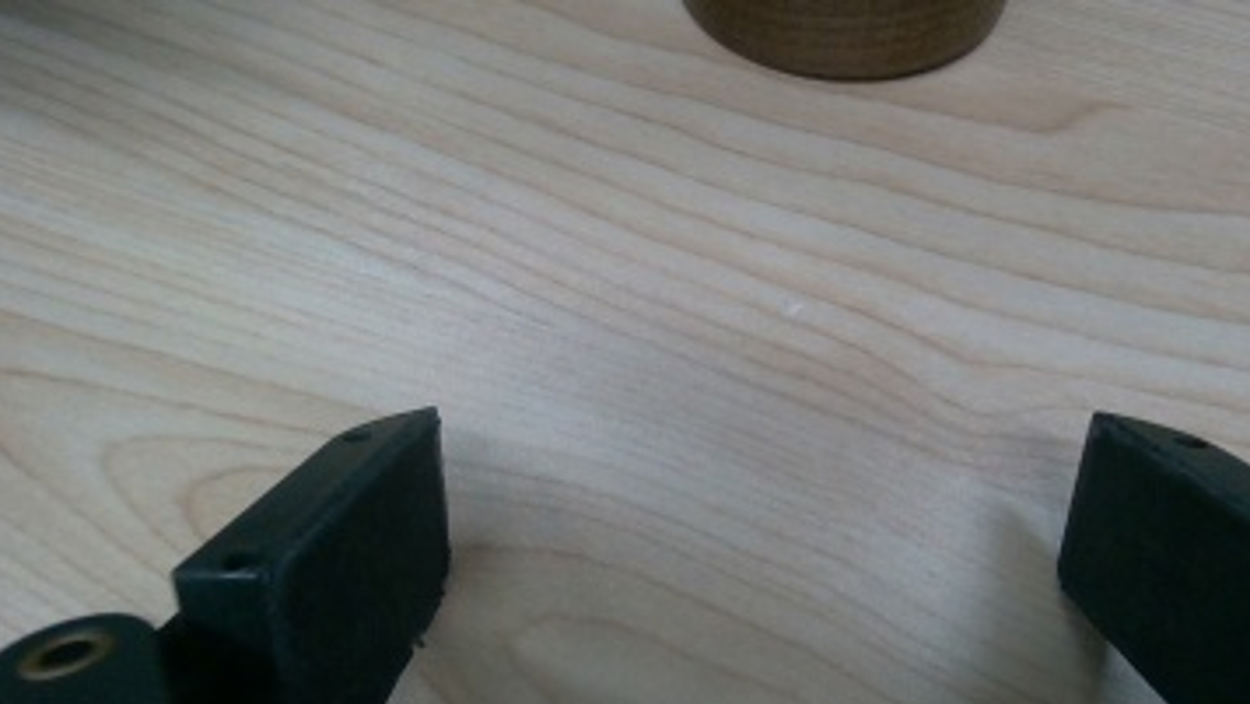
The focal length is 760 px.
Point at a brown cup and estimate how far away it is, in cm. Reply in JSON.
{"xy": [824, 40], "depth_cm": 13.6}
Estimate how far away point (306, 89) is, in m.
0.143
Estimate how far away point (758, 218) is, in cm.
12.7
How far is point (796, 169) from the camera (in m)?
0.132
